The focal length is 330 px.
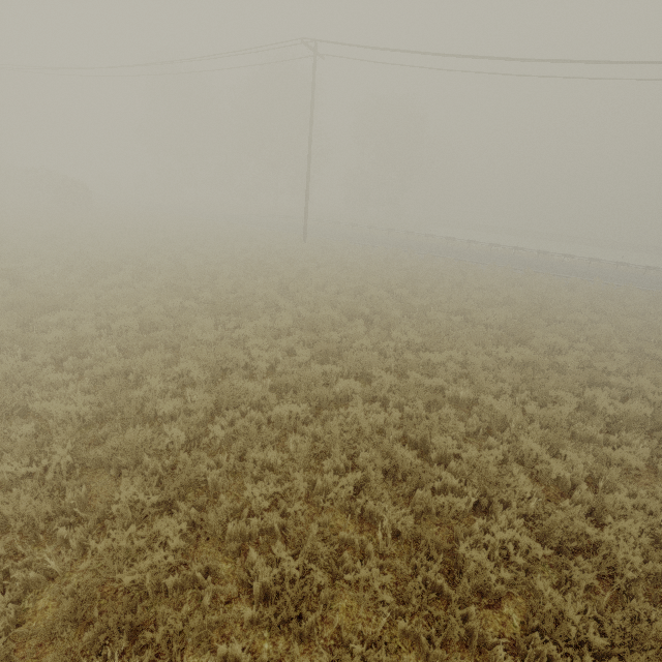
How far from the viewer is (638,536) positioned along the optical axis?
5.09 meters

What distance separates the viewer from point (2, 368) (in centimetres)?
665

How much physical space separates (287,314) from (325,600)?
7801 mm

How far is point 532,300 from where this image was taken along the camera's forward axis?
1650cm

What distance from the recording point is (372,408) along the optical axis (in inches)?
280

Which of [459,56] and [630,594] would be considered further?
[459,56]

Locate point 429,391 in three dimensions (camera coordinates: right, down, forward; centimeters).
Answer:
(242, 148, 810)

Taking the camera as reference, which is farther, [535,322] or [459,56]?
[459,56]

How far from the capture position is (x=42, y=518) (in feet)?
13.5

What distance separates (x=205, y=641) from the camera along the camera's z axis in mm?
3484

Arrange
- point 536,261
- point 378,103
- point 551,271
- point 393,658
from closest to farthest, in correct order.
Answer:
1. point 393,658
2. point 551,271
3. point 536,261
4. point 378,103

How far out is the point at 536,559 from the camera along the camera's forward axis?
4660 mm

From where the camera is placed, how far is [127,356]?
8.16 metres

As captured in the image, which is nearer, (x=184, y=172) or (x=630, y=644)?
(x=630, y=644)

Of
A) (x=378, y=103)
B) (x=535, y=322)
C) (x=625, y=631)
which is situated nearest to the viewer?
(x=625, y=631)

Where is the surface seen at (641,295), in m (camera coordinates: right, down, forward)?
(17.71, -2.03, 18.86)

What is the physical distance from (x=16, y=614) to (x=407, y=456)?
16.8ft

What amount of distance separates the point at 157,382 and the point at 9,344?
13.7ft

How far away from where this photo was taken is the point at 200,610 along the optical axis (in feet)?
12.2

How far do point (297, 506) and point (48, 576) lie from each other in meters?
2.99
